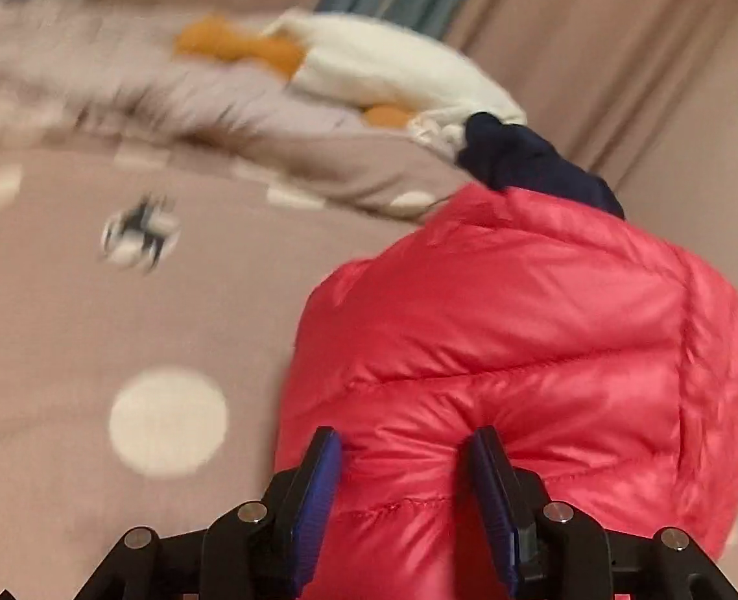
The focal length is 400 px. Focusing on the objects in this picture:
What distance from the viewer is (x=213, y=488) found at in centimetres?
17.0

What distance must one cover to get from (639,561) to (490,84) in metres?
0.77

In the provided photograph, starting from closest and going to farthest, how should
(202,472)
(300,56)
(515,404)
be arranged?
(515,404)
(202,472)
(300,56)

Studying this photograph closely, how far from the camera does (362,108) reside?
596 millimetres

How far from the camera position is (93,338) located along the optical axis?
201mm

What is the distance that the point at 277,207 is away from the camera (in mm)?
393

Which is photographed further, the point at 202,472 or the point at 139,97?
the point at 139,97

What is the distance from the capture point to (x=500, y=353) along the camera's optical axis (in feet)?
0.38

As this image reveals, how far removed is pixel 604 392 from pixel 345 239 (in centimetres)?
32.0

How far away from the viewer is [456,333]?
0.397 feet

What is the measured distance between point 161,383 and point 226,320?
69 mm

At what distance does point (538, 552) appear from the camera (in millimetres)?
64

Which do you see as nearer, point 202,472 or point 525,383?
point 525,383

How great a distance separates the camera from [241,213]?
0.36 m

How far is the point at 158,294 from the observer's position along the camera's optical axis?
9.89 inches

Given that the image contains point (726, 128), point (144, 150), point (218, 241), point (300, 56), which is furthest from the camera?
point (726, 128)

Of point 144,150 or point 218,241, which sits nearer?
point 218,241

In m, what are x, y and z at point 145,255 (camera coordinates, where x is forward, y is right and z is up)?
(0.272, -0.171, 0.037)

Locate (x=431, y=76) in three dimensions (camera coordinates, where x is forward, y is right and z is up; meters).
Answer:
(0.571, 0.091, 0.361)

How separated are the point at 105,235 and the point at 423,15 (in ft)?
3.59

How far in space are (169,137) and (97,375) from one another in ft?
1.03

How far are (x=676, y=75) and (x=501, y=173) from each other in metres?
1.18

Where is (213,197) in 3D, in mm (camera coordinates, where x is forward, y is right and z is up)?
(364, -152, 101)
